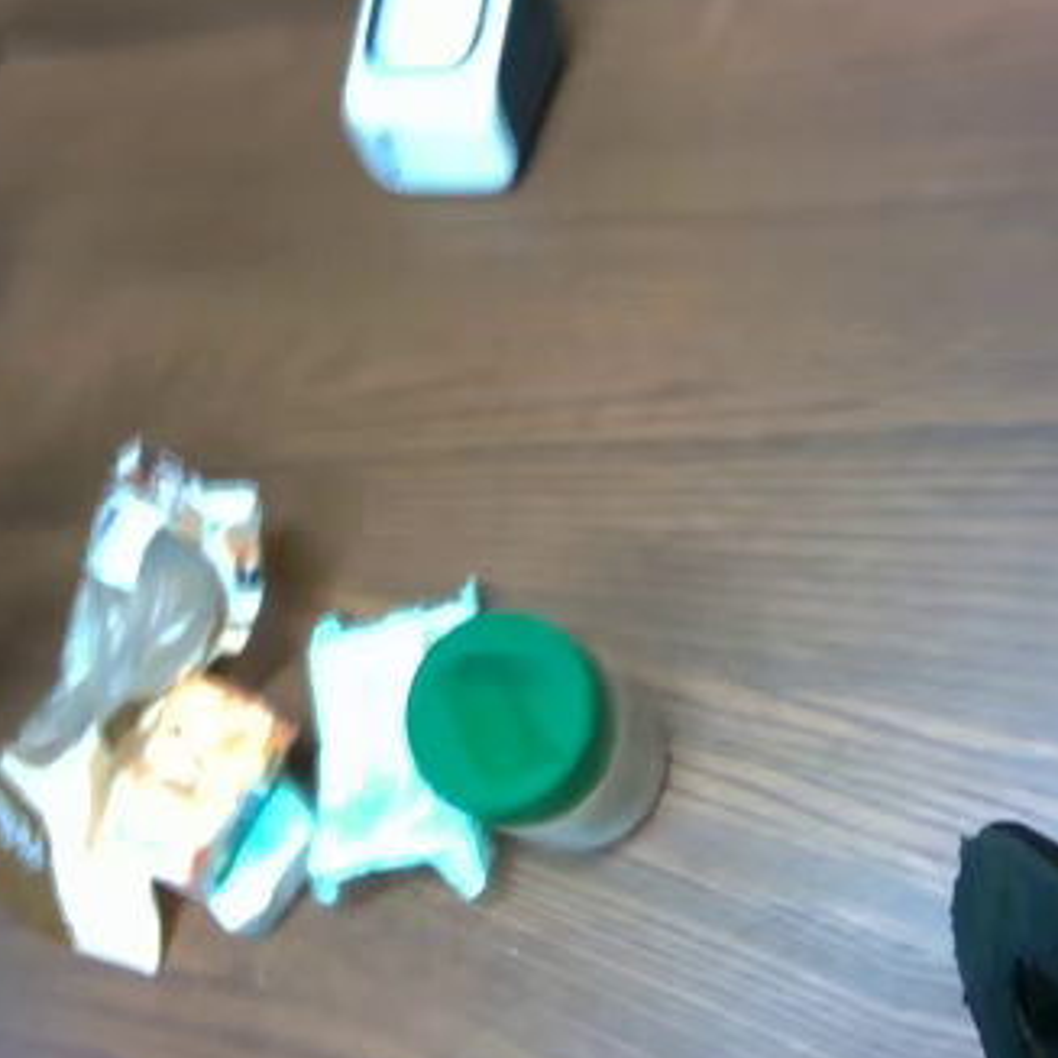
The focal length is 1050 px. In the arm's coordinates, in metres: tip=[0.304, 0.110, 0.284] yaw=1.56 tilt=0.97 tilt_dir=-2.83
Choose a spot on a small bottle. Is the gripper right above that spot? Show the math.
Small bottle: pixel (535, 736)
Going straight down, the gripper lands at: (838, 981)
Gap right in the image: about -0.071 m
Gap up in the image: about 0.067 m
Image right, in the arm's axes = (cos(yaw), sin(yaw)) = (cos(1.56), sin(1.56)) = (0.011, 1.000)
Image up, in the arm's axes = (-sin(yaw), cos(yaw)) = (-1.000, 0.011)
Move = gap right * image right + gap up * image up = -0.071 * (0.011, 1.000) + 0.067 * (-1.000, 0.011) = (-0.068, -0.070) m
Goal = tip + move = (0.304, 0.110) + (-0.068, -0.070) = (0.236, 0.040) m
Length of the move = sqrt((-0.068)^2 + (-0.070)^2) = 0.098 m
Lined up (within 0.02 m)? 0.098 >= 0.02, so no
